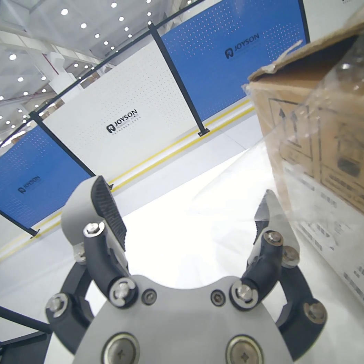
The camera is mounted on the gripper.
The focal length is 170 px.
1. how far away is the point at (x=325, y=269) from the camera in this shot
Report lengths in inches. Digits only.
5.6
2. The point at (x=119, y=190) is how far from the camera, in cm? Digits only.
205.4
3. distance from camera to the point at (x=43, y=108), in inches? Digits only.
63.4
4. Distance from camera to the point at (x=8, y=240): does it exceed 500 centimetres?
No.
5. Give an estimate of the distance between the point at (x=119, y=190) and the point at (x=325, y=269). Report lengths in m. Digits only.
2.117
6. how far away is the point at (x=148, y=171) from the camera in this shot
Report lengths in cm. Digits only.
205.9
